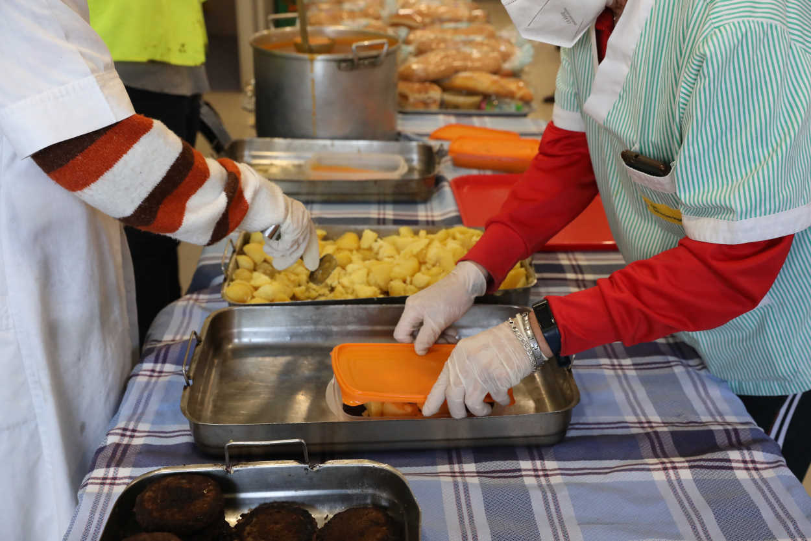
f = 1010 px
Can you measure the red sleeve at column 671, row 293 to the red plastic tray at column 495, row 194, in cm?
72.2 centimeters.
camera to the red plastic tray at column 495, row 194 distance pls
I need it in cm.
170.3 centimeters.
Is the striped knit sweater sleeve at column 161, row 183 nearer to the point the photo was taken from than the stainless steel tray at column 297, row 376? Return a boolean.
True
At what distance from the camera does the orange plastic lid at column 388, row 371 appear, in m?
1.091 meters.
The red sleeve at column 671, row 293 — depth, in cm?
100.6 centimeters.
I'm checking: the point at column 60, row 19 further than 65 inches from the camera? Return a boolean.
False
